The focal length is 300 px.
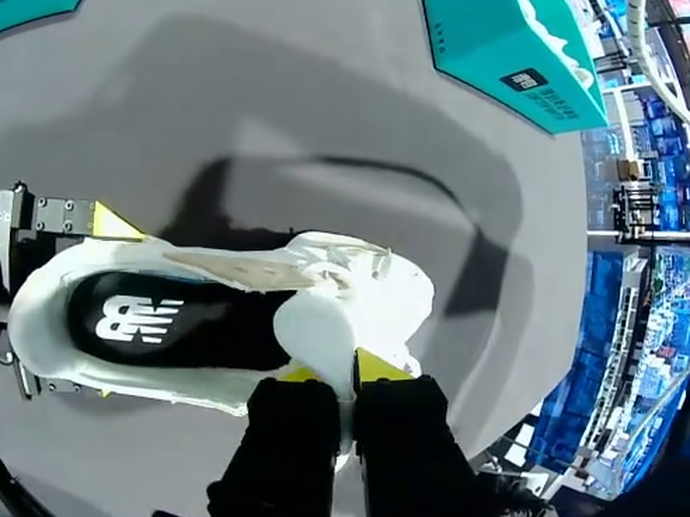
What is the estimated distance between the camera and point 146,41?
0.508 ft

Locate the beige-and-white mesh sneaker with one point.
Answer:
[355,287]

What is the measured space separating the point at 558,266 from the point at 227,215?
0.604m

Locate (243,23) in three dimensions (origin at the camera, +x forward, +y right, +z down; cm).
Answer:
(19.2, -9.2, -20.8)

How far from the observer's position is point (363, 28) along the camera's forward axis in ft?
0.817

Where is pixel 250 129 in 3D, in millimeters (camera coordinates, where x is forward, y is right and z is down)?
(212, -76, -102)

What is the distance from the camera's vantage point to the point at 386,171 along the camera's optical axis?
27.5 cm

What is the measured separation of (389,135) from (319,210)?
10.8 cm

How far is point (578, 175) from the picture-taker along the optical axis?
0.562 meters

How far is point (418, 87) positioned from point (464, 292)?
249 mm

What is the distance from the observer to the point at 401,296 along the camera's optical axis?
223 millimetres

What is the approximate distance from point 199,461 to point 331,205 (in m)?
0.272

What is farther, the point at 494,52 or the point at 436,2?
the point at 436,2

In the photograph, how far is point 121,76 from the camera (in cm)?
15.2

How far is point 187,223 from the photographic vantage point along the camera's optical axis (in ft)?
0.647

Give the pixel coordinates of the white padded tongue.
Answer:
[313,327]

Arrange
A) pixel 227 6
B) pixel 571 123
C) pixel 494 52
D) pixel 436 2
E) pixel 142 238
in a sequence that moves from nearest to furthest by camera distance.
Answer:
pixel 142 238 → pixel 227 6 → pixel 494 52 → pixel 436 2 → pixel 571 123

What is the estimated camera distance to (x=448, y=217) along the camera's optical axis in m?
0.320

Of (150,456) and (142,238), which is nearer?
(142,238)
